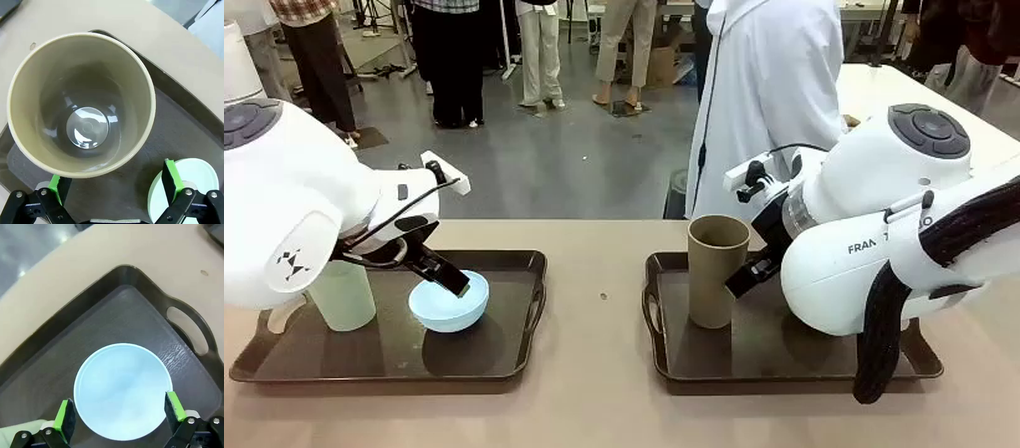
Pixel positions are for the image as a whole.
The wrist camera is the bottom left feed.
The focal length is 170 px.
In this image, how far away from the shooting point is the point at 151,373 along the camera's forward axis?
0.18 m

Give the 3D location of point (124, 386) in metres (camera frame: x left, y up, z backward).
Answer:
(-0.014, -0.058, -0.187)

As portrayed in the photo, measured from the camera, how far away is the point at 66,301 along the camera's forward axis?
0.946 ft

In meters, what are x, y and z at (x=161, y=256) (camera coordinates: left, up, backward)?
(-0.090, 0.143, -0.277)

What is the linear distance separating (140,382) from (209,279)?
216 mm

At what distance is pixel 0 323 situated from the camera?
0.31 m

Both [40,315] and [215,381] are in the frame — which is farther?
[40,315]

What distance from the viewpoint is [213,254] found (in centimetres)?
26.1

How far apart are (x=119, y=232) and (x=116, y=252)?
0.06 meters

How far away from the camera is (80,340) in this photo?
265mm

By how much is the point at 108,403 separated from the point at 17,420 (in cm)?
20.1

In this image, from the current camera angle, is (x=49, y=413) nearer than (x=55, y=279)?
Yes

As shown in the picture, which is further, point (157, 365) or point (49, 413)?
point (49, 413)

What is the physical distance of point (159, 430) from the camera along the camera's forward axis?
0.704ft

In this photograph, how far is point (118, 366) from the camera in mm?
193

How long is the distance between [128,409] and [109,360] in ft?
0.20

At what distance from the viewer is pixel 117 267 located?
25.4cm
